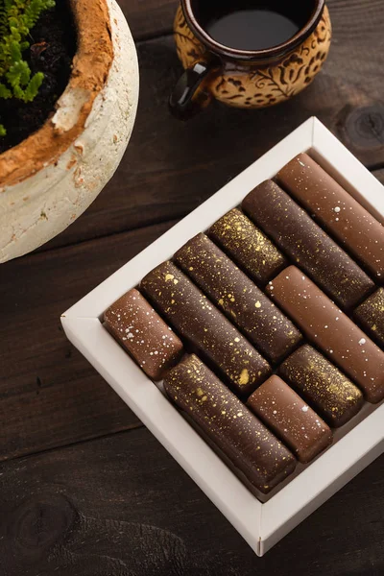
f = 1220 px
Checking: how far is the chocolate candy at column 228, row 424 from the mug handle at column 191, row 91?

Around 18.3 centimeters.

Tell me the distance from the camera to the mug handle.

It's 66.7 centimeters away.

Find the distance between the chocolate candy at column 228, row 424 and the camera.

I'd say 63.1 centimeters.

